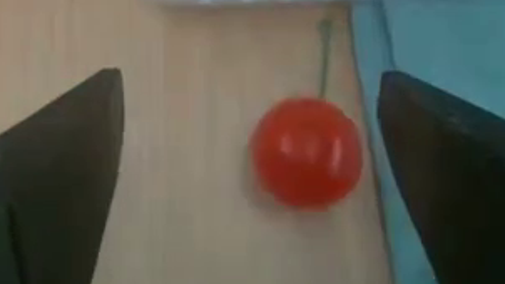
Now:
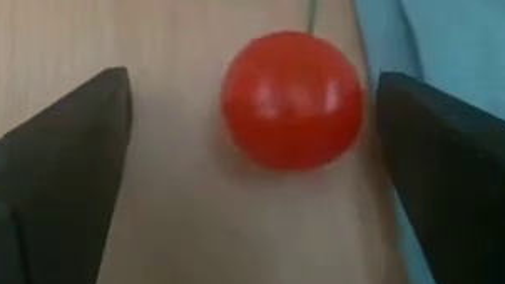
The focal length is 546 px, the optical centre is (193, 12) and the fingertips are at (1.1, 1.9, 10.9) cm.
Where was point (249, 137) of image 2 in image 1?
[272, 181]
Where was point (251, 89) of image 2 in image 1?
[275, 142]
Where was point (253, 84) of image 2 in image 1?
[276, 138]
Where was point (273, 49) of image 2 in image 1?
[292, 111]
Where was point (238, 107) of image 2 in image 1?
[264, 154]
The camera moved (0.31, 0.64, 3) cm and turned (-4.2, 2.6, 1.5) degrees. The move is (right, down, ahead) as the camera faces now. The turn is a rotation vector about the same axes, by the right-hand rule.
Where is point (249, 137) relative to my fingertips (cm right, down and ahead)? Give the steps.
In image 1: (272, 181)
Lens distortion: small
Without the rotation = (272, 181) rotated by (4.2, -2.6, -1.5) degrees = (249, 135)
Parallax in y = 135 - 137 = -2 px, too small to triangulate
Depth by eye ≈ 9.8 cm
Right of the camera = (x - centre x) * depth / focal length = (249 - 193) * 9.8 / 546 = 1.0 cm
Down from the camera = (y - centre y) * depth / focal length = (137 - 12) * 9.8 / 546 = 2.2 cm
Offset = (right, down, depth) - fingertips = (1.0, 2.2, 9.8) - (1.1, 1.9, 10.9) = (-0.1, 0.3, -1.1) cm
Between the fingers? yes
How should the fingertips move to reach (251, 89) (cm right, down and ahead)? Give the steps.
In image 1: (275, 142)
Lens distortion: small
Without the rotation = (275, 142) rotated by (4.2, -2.6, -1.5) degrees = (252, 98)
Parallax in y = 98 - 89 = 9 px, too small to triangulate
Depth by eye ≈ 9.8 cm
Right of the camera = (x - centre x) * depth / focal length = (251 - 193) * 9.8 / 546 = 1.0 cm
Down from the camera = (y - centre y) * depth / focal length = (89 - 12) * 9.8 / 546 = 1.4 cm
Offset = (right, down, depth) - fingertips = (1.0, 1.4, 9.8) - (1.1, 1.9, 10.9) = (-0.1, -0.5, -1.1) cm
Between the fingers? yes
